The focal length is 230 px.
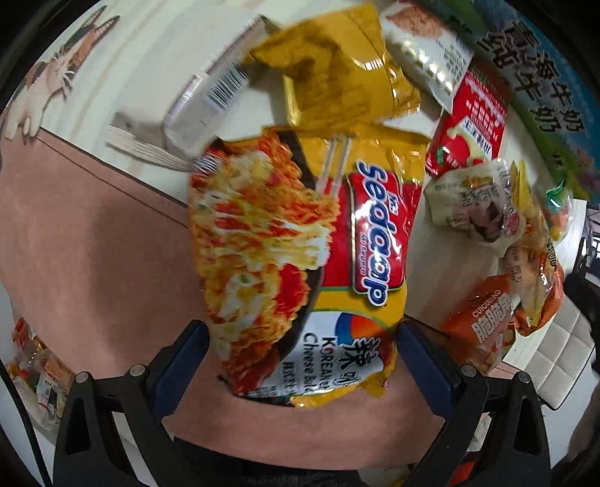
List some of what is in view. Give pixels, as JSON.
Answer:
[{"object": "gold bag", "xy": [338, 64]}, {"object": "yellow-and-red Sedaap noodle packet", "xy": [300, 240]}, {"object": "white packet", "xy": [424, 45]}, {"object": "red sachet", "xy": [473, 124]}, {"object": "tablecloth", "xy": [94, 240]}, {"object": "small crumpled packet", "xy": [473, 210]}]

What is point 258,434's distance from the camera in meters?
0.188

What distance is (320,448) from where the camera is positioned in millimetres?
200

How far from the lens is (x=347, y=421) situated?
0.194m
